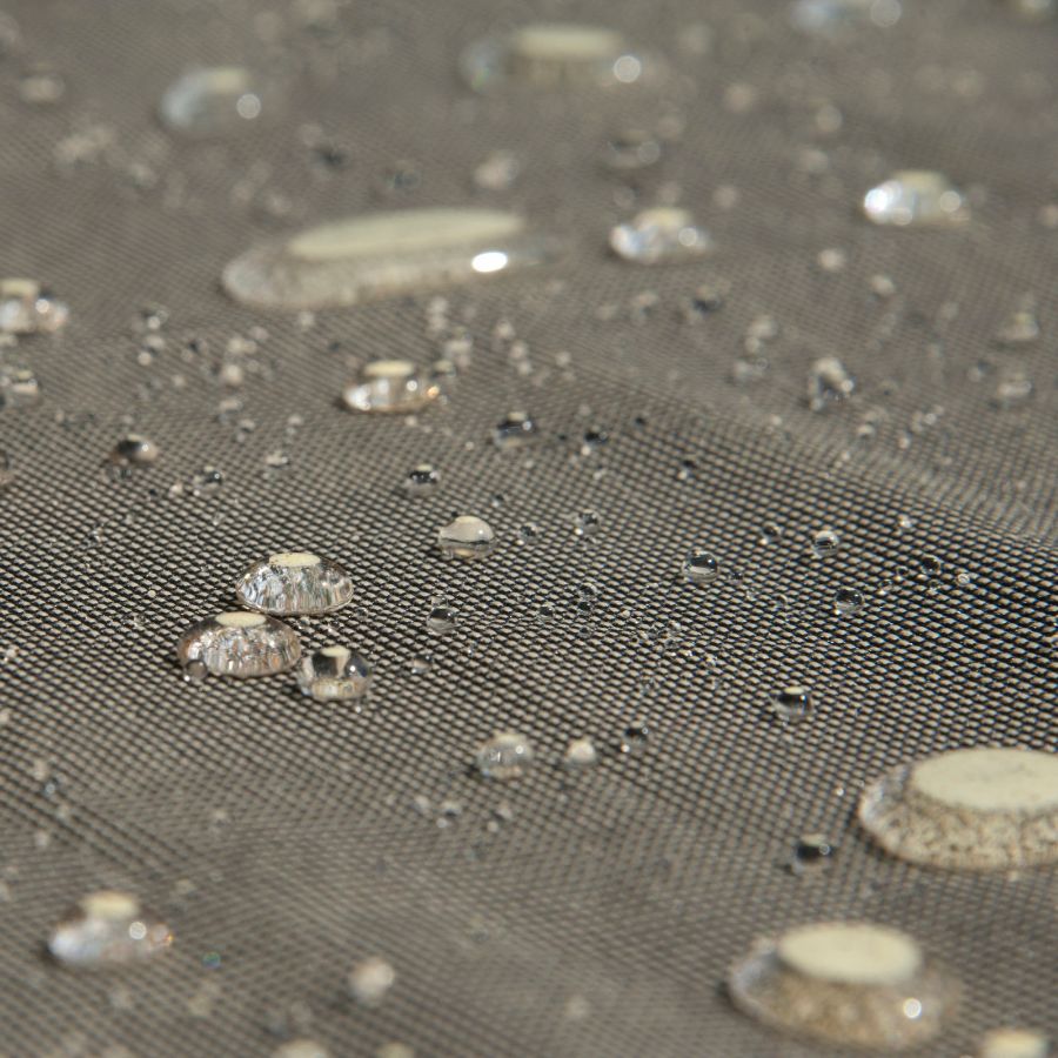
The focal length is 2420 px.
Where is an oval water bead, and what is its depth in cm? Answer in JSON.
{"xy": [383, 258], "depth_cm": 11.9}
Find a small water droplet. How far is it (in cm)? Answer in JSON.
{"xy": [107, 932], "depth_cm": 8.2}
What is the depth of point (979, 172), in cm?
13.2
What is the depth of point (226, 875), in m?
0.09
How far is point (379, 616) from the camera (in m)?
0.10
